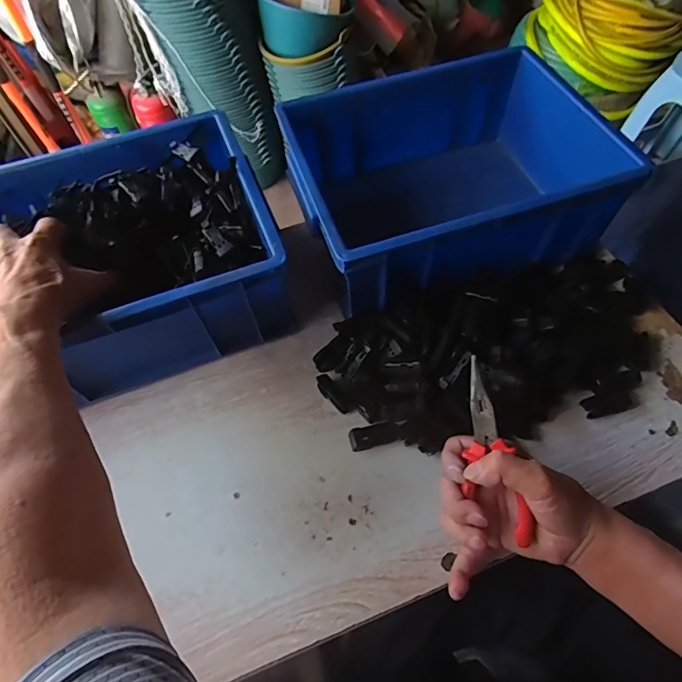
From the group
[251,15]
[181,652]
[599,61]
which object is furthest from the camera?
[599,61]

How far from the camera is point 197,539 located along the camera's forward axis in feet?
1.360

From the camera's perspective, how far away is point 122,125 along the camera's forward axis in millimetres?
1557

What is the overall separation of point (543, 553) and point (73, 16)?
1.732 m

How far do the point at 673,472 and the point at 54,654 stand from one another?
1.615ft

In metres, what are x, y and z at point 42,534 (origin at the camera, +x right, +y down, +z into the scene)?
(-0.151, 0.098, 0.228)

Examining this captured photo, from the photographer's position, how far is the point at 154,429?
0.473 m

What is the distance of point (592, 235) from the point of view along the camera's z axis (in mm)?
543

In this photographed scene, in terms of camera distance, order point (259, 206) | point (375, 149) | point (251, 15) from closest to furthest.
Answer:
point (259, 206) → point (375, 149) → point (251, 15)

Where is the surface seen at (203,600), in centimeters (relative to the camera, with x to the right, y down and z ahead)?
(-11.9, 22.4, 38.7)

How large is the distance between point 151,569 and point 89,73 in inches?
61.39

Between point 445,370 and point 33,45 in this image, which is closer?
point 445,370

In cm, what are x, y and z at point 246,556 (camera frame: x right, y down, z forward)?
(-8.5, 19.4, 40.4)

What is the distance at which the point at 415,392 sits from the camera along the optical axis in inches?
17.36

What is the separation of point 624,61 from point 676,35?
0.544 feet

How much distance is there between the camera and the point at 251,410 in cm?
47.2

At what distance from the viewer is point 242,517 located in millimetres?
422

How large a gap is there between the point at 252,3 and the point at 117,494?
135.6 centimetres

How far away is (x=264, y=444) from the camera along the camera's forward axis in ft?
1.492

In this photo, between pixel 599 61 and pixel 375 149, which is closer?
pixel 375 149

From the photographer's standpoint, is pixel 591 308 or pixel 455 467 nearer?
pixel 455 467

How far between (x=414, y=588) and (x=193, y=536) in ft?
0.670

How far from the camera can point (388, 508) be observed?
16.50 inches
